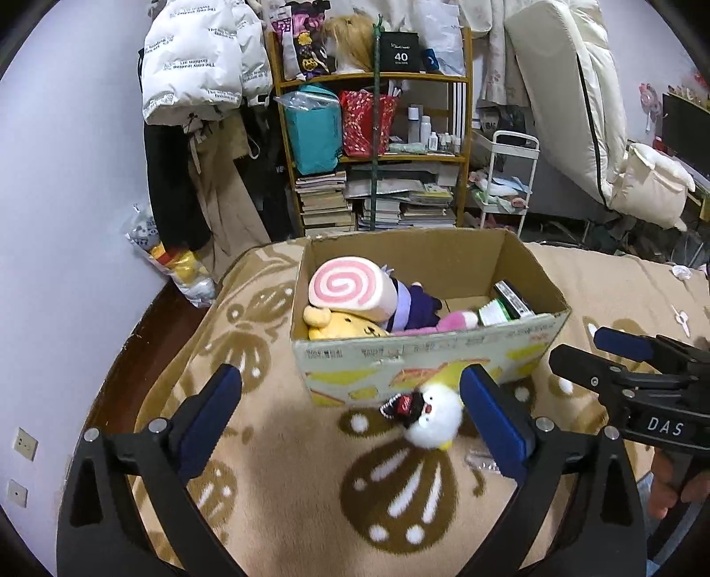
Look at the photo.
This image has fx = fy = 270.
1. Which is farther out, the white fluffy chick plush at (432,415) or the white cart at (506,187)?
the white cart
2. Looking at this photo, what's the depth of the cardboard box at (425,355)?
199 mm
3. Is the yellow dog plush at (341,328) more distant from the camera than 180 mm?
yes
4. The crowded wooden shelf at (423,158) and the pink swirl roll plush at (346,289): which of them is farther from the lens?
the crowded wooden shelf
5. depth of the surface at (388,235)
294 mm
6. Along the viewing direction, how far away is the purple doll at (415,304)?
305 mm
